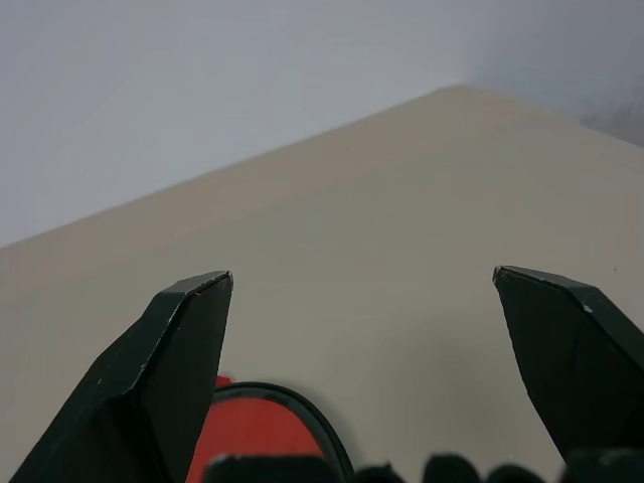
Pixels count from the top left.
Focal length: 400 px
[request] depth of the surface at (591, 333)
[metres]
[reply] 0.067
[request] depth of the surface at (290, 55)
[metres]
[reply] 0.516
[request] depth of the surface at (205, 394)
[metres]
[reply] 0.082
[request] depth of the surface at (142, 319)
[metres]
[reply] 0.069
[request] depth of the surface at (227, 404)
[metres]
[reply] 0.255
